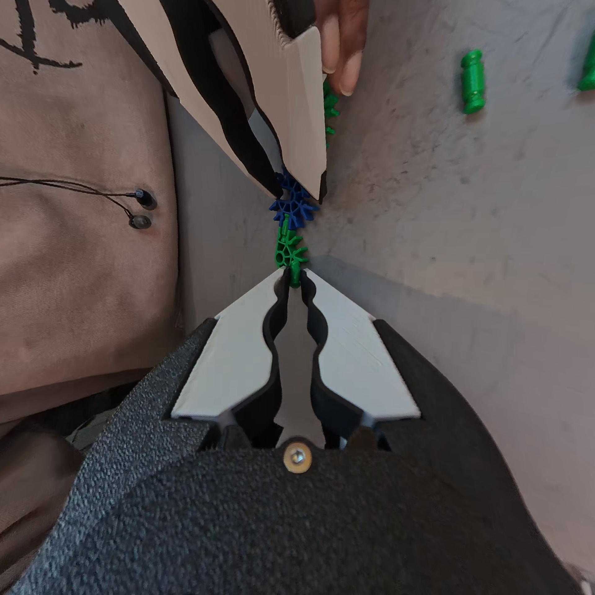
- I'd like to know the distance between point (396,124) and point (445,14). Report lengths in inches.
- Around 1.4 in.
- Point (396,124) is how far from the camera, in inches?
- The camera is 4.2 in from point (396,124).
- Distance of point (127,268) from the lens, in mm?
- It's roughly 227 mm from the lens.
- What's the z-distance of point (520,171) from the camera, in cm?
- Roughly 8.6 cm.
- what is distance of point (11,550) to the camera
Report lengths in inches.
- I'd estimate 6.5 in.
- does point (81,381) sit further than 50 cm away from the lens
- No.
